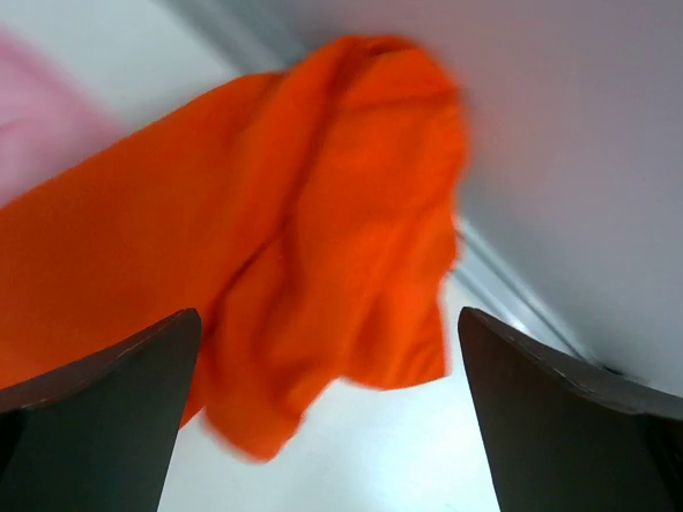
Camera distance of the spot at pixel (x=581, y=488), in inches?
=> The camera is 3 inches from the spot at pixel (x=581, y=488).
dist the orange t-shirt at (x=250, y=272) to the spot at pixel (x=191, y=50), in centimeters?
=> roughly 14 centimeters
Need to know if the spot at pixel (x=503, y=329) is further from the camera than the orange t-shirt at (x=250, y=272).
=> No
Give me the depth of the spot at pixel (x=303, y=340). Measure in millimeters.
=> The spot at pixel (x=303, y=340) sits about 241 millimeters away.
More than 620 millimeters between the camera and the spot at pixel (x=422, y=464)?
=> No
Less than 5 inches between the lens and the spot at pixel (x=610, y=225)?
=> No
